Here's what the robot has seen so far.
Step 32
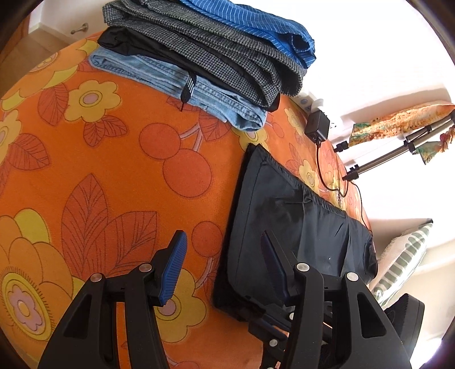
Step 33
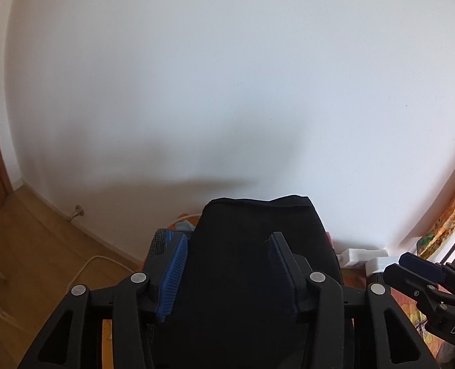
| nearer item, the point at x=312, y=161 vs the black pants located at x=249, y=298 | black pants located at x=249, y=298 |
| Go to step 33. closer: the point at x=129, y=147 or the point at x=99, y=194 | point at x=129, y=147 |
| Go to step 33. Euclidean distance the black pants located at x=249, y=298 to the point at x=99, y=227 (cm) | 70.2 |
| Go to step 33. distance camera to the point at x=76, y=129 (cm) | 46.0 |
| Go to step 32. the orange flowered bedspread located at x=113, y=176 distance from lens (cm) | 12.5 |
